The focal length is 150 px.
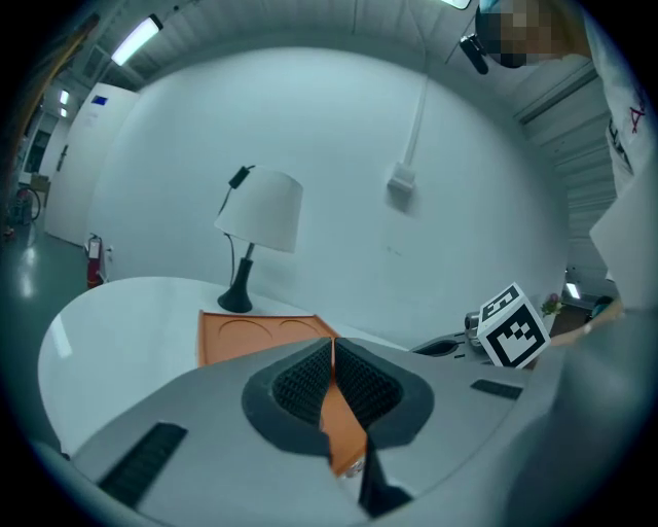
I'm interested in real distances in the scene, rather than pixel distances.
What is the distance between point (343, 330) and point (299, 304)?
0.601 feet

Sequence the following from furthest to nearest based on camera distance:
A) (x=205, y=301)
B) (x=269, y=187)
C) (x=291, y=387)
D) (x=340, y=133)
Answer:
(x=340, y=133)
(x=205, y=301)
(x=269, y=187)
(x=291, y=387)

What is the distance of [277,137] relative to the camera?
52.3 cm

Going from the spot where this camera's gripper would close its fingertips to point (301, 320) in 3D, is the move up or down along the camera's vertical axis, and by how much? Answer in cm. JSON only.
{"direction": "down", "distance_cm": 7.6}

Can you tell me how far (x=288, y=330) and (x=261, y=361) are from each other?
21.8 centimetres

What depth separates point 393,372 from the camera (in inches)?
2.41

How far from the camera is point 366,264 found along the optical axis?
54.4 centimetres

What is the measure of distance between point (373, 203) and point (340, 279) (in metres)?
0.301

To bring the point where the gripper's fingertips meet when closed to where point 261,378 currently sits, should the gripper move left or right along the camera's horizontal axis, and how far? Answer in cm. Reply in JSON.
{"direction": "left", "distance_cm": 3.9}

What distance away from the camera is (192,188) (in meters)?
0.531

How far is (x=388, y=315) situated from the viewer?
551 millimetres

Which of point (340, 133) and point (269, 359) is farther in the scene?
point (340, 133)

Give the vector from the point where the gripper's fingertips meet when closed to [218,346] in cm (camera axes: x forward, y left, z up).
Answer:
(5.0, 15.3, -5.7)

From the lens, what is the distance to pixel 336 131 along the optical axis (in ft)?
1.708

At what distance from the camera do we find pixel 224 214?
29.2cm

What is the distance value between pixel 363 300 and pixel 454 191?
23.82 inches

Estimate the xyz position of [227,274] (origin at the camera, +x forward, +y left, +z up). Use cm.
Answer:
(54.1, 40.3, -5.1)

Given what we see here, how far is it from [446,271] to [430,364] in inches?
25.23

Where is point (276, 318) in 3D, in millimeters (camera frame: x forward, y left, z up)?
(289, 109, -114)

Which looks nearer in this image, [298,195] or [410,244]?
[298,195]

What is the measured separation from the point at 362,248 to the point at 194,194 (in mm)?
765

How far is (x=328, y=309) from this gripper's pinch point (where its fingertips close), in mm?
455

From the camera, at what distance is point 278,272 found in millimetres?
543

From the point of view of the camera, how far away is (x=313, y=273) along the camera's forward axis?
54.5cm

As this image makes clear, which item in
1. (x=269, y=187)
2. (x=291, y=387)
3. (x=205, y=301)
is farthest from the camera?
(x=205, y=301)

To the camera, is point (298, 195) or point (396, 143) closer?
point (298, 195)

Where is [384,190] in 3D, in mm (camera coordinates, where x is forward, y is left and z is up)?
(532, -196, 261)
